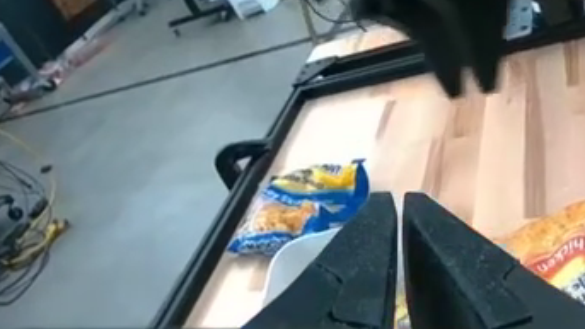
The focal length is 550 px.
Would you say point (91, 312) sits under 1 metre away from the camera? Answer in JSON. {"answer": false}
Which object, point (144, 12) or point (193, 300), has more distance to the camera? Answer in JSON. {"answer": "point (144, 12)"}
Report the depth value at point (285, 263). Report lengths in metres. Roughly is fine. Answer in JSON. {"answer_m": 0.4}
What's the camera depth reading for point (0, 307), in metres? Roughly is fine. Answer in JSON. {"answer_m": 2.6}
